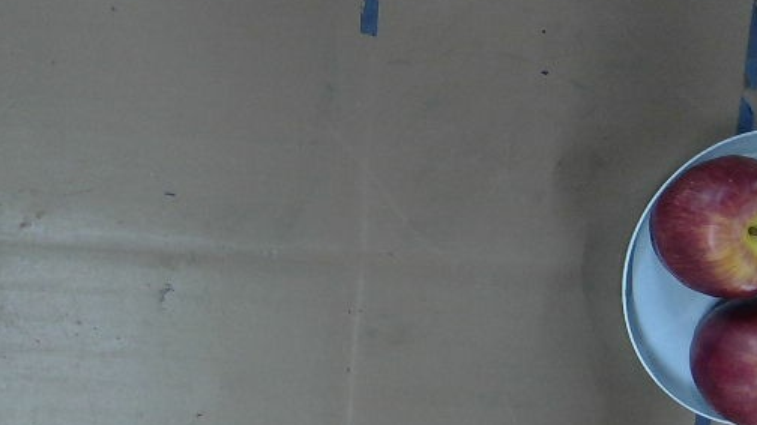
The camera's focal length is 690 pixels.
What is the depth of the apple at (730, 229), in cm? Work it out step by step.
True span ≈ 7.8 cm
Opposite edges: (730, 155), (730, 296)
Apparent span = 296 - 155 = 141 px
Depth = focal length · true span / apparent span = 690 · 7.8 / 141 = 38.2 cm
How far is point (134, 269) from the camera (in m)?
0.434
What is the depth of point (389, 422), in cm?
45.2
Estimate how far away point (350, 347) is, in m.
0.445
